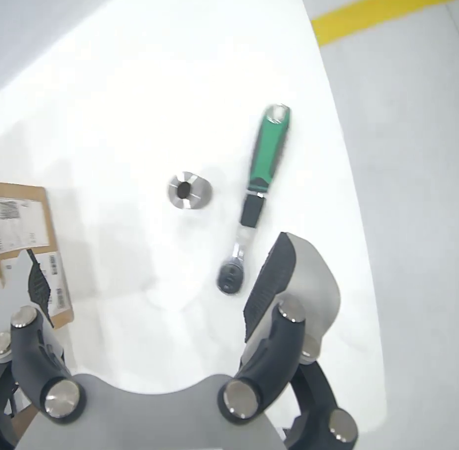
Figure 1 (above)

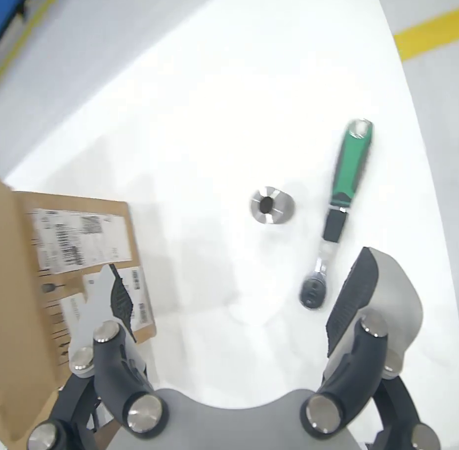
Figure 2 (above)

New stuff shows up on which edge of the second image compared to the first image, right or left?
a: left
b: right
a
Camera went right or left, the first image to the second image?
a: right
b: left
b
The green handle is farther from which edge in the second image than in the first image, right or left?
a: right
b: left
b
